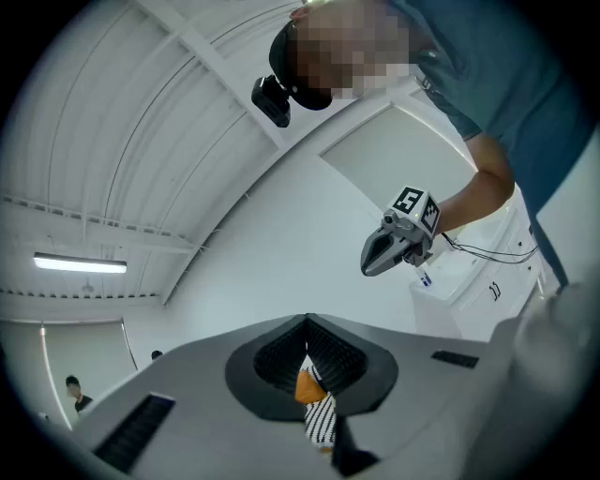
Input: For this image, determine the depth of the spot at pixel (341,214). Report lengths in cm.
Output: 123.0
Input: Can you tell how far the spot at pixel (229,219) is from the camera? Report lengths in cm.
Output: 177.5
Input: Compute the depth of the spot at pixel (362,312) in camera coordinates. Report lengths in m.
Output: 1.066
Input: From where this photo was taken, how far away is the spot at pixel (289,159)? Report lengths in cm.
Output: 152.9
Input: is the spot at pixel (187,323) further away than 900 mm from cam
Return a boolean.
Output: True
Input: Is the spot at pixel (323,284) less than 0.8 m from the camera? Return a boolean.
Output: False
